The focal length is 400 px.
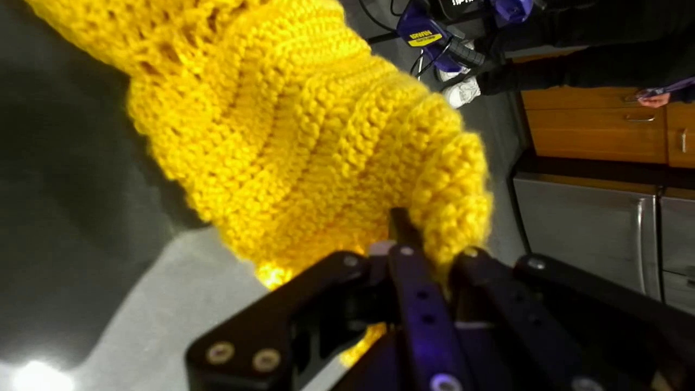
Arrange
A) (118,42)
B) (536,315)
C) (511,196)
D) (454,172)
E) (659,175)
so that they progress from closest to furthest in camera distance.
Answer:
(536,315), (454,172), (118,42), (659,175), (511,196)

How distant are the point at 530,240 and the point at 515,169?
1.778ft

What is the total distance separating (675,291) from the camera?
221.1 centimetres

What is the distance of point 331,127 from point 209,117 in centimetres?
5.9

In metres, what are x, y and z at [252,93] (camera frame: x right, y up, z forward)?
(-0.042, 0.045, 0.174)

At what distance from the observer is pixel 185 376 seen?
7.7 cm

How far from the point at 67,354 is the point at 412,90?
0.658ft

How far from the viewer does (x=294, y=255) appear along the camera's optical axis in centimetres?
18.5

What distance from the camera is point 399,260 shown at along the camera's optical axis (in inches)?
4.77

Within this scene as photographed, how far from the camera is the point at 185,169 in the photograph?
0.596 ft

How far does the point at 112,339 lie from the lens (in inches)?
7.95

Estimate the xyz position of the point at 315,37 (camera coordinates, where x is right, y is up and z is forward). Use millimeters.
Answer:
(-15, 71, 178)

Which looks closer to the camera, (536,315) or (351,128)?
(536,315)

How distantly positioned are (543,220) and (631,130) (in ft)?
2.292

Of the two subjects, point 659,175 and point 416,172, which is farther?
point 659,175

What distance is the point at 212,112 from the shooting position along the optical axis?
0.180m

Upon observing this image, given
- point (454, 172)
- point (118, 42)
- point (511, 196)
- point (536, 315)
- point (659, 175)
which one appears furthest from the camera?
point (511, 196)

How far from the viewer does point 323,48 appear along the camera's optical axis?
0.179 m

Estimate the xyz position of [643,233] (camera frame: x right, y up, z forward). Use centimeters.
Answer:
(152.5, -19.2, 206.7)

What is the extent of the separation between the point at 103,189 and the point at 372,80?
137 millimetres

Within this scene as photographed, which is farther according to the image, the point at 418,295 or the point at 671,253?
the point at 671,253

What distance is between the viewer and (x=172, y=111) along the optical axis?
0.584ft

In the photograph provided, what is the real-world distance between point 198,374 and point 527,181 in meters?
2.434
